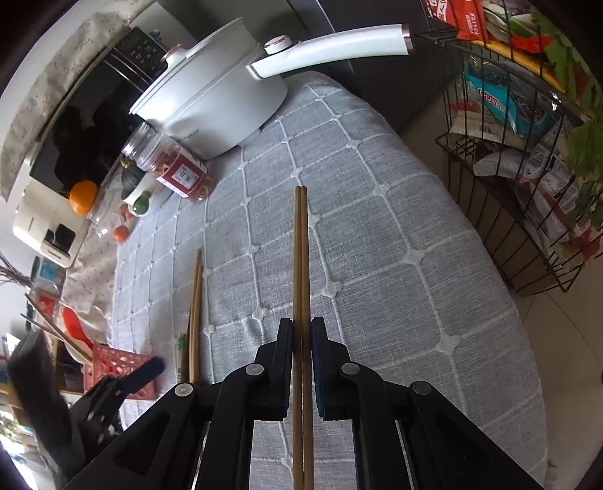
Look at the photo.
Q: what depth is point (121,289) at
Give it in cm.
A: 37.4 centimeters
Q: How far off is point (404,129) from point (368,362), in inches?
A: 26.0 inches
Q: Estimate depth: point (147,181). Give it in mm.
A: 321 millimeters
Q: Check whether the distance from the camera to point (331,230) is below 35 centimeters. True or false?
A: true
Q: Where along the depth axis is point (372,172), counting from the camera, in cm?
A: 20.3 centimeters
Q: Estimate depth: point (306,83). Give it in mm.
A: 313 millimeters
